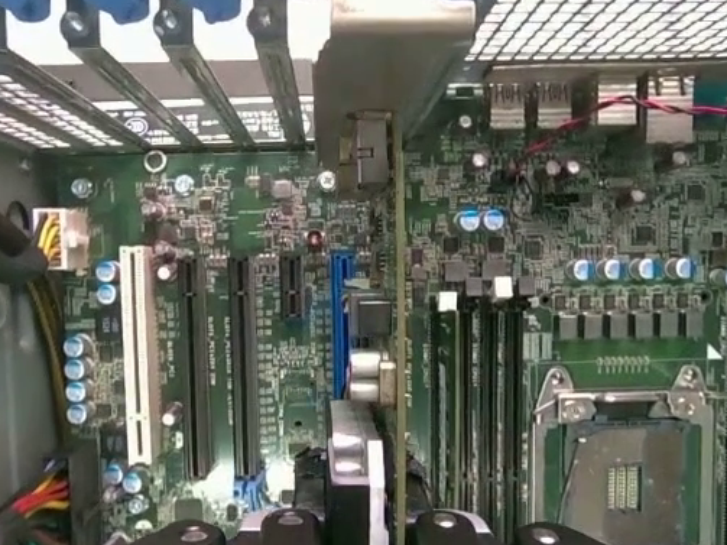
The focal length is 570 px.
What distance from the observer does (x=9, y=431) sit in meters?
0.20

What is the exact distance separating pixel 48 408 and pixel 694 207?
0.28 m

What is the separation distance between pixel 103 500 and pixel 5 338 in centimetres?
7.8

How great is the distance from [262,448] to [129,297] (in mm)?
82

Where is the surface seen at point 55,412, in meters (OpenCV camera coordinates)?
(-0.128, 0.058, 0.225)

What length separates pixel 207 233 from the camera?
0.753ft

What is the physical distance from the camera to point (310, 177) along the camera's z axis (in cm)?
23.2

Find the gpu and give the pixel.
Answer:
(398, 382)

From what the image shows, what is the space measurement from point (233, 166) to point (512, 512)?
0.18m

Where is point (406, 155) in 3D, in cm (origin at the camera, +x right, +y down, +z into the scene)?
(1.7, -4.8, 23.7)

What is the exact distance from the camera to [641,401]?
233 millimetres

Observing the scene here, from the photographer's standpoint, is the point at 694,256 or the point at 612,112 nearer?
the point at 612,112

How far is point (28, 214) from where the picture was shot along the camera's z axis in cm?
21.3

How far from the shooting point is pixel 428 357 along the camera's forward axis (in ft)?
0.77

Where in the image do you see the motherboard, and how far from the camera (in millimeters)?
(273, 337), 231 millimeters

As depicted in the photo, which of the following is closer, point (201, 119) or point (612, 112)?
point (201, 119)

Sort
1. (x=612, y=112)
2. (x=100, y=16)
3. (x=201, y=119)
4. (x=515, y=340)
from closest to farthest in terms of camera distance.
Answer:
1. (x=100, y=16)
2. (x=201, y=119)
3. (x=612, y=112)
4. (x=515, y=340)

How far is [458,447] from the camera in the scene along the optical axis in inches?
9.22

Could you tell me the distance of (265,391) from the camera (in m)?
0.23
